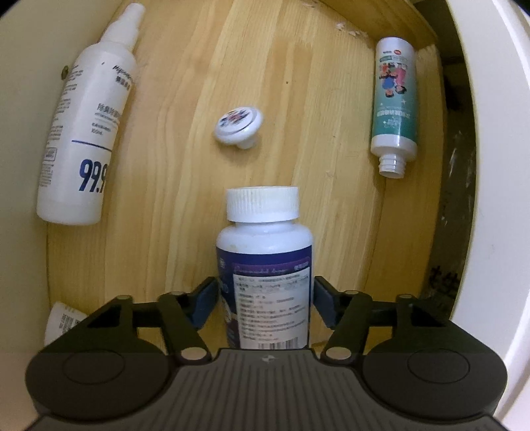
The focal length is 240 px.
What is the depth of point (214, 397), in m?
0.04
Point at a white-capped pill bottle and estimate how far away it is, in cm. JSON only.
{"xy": [264, 253], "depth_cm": 10.7}
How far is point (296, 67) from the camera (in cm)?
16.7
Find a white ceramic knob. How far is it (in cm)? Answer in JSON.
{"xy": [238, 127], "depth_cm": 13.3}
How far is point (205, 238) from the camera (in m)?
0.15
